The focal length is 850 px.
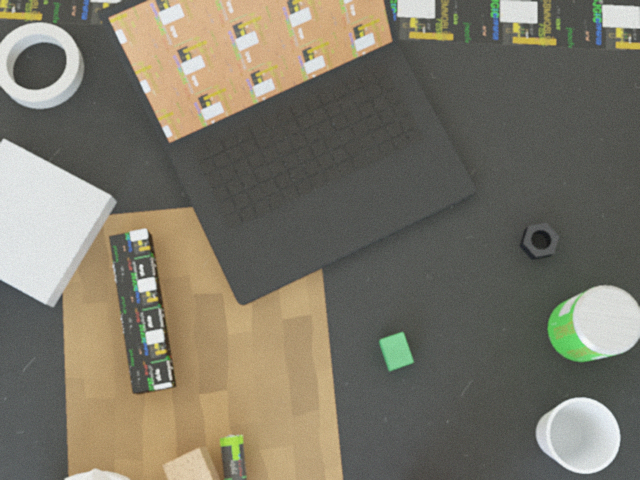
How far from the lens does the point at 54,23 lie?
1.09 metres

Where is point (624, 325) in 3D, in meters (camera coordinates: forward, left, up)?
(0.902, -0.324, -0.091)

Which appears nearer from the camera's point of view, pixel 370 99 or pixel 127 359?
pixel 127 359

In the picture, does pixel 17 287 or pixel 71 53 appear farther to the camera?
pixel 71 53

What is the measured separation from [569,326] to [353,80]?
0.40 metres

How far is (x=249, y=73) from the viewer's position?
1017 mm

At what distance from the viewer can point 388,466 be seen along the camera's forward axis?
3.204ft

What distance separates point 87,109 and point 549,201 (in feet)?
1.93

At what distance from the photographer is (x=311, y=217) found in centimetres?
102.6

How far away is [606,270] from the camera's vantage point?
1027mm

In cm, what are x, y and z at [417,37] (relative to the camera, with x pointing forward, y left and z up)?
(176.8, -20.3, 42.2)

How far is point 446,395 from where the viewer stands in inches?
39.14

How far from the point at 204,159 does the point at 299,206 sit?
13.1 centimetres

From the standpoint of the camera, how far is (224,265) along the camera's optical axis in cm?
101.3

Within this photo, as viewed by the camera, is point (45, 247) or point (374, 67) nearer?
point (45, 247)

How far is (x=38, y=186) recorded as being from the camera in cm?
101.4

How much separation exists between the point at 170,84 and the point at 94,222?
186 millimetres
